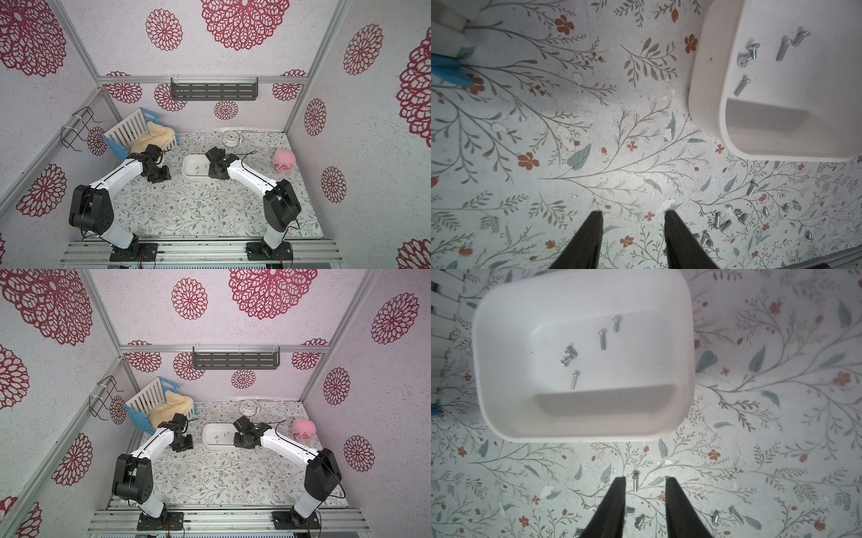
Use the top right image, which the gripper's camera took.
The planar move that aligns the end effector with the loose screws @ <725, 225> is 14.8 cm right and 15.5 cm down.
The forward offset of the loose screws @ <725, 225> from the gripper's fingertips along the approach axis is 10.0 cm.
